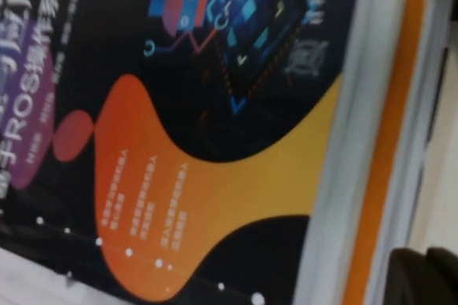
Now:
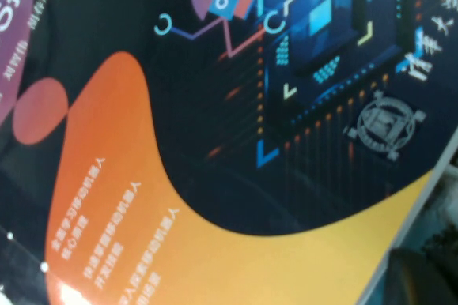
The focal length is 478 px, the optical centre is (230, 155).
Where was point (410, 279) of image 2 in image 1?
on the gripper
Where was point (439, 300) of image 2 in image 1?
on the gripper
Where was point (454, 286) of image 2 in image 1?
on the gripper
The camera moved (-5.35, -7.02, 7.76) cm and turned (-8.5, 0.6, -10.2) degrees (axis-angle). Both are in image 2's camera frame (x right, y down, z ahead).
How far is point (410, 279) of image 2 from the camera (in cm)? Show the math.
In image 1: it moves with the camera, so can't triangulate
Depth ≈ 9.9 cm
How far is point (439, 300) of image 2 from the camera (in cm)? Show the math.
In image 1: it moves with the camera, so can't triangulate
Depth ≈ 8.9 cm
